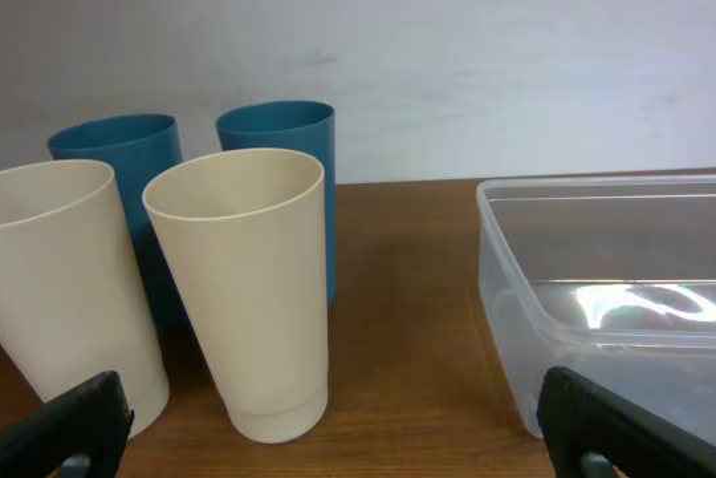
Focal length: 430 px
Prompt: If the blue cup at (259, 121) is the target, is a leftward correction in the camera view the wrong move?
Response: no

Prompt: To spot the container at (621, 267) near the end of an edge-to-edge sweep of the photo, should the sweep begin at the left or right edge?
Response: left

